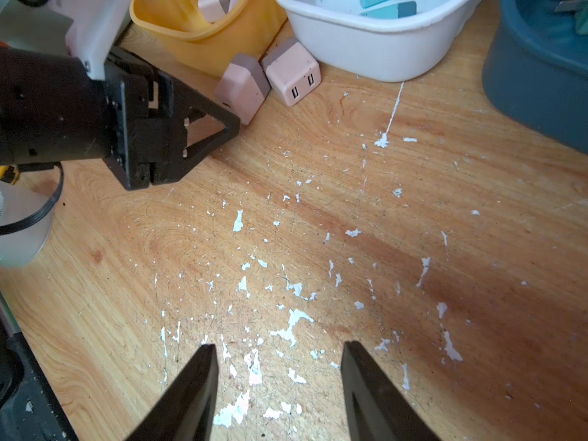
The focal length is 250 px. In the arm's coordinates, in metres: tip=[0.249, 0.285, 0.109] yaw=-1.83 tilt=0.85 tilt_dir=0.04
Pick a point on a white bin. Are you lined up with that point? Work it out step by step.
White bin: pixel (383, 49)
Where the gripper would land if it went straight down: (322, 334)
Error right in the image ≈ 0.062 m
Error up in the image ≈ 0.182 m
Image right, in the arm's axes = (cos(yaw), sin(yaw)) = (cos(-1.83), sin(-1.83)) = (-0.256, -0.967)
Image up, in the arm's axes = (-sin(yaw), cos(yaw)) = (0.967, -0.256)
Move = error right * image right + error up * image up = 0.062 * (-0.256, -0.967) + 0.182 * (0.967, -0.256) = (0.160, -0.107) m
Target = tip + move = (0.249, 0.285) + (0.160, -0.107) = (0.409, 0.178) m
Length of the move = sqrt(0.160^2 + (-0.107)^2) = 0.192 m
Lined up (within 0.02 m)? 0.192 >= 0.02, so no
